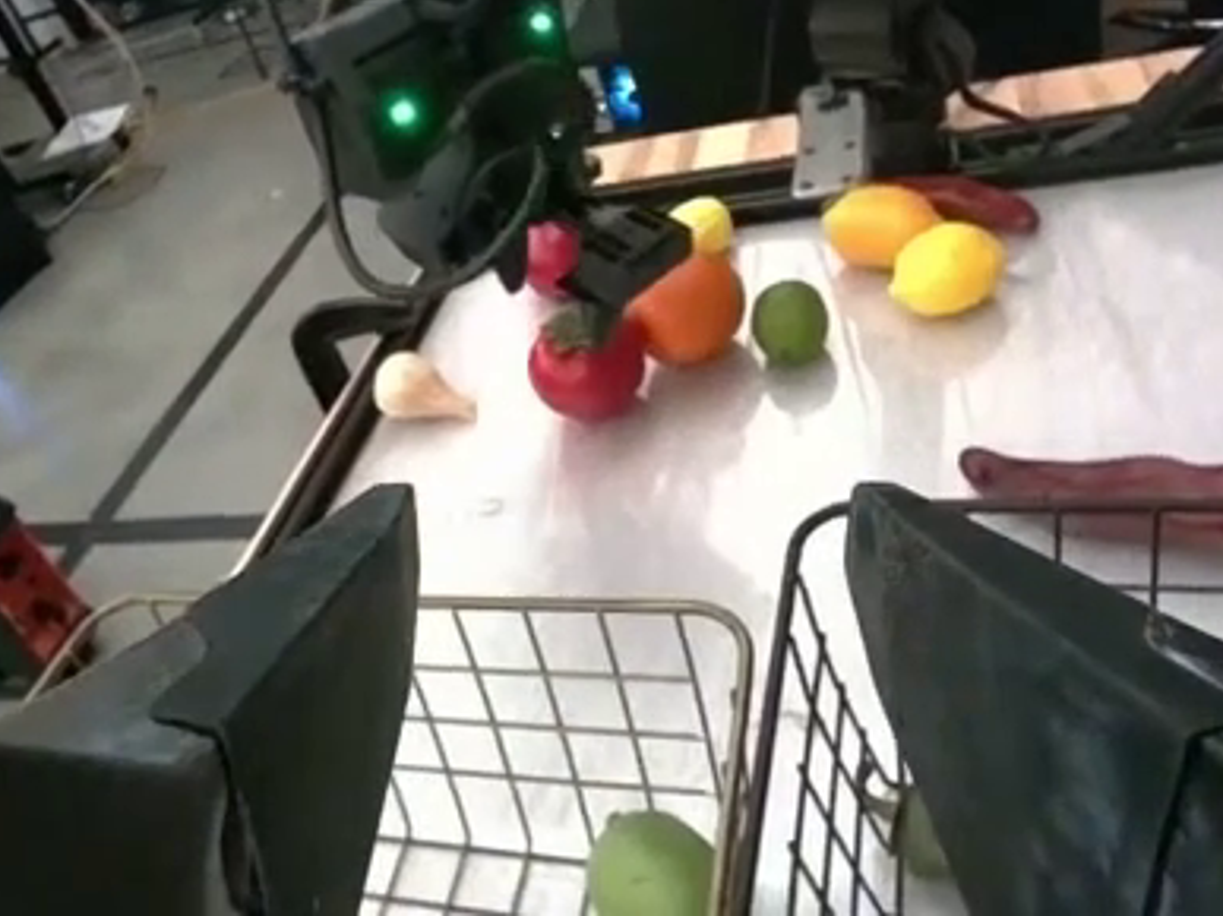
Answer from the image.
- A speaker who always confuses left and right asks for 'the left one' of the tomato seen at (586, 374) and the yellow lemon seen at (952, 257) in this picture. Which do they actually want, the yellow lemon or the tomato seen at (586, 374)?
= the yellow lemon
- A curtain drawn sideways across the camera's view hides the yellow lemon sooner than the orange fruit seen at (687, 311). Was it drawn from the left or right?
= right
